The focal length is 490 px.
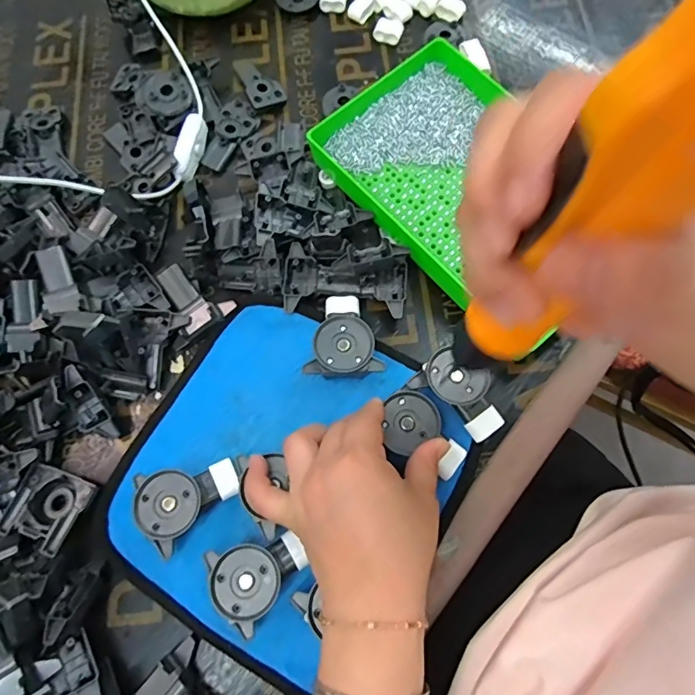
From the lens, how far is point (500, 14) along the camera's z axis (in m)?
0.477

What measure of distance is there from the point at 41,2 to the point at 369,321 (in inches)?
19.23

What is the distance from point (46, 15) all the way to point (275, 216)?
35.9cm

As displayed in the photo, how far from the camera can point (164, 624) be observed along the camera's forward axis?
328 millimetres

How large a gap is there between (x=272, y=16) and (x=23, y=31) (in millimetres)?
251

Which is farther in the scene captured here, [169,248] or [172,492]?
[169,248]

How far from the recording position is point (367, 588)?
0.803 feet

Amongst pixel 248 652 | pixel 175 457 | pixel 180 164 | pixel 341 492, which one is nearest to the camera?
pixel 341 492

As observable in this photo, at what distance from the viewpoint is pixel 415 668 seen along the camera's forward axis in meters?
0.235

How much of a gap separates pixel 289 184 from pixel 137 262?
137 mm

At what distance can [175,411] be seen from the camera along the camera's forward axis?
0.357 m

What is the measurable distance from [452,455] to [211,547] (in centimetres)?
17.6

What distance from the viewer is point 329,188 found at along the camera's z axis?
418mm

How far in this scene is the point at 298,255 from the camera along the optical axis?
0.384 metres

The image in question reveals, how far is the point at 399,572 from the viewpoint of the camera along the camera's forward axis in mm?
248

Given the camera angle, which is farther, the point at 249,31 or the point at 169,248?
the point at 249,31

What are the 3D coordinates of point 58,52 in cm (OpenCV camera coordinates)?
(-28.5, -29.1, 48.6)

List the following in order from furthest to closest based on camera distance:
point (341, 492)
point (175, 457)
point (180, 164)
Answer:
point (180, 164) → point (175, 457) → point (341, 492)

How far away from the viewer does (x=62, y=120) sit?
18.00 inches

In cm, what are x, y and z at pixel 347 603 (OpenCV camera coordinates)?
(0.0, 12.9, 24.9)

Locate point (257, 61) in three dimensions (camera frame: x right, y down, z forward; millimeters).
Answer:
(-86, -273, 471)

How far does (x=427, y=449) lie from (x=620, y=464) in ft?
1.319

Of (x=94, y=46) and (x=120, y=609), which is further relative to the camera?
(x=94, y=46)
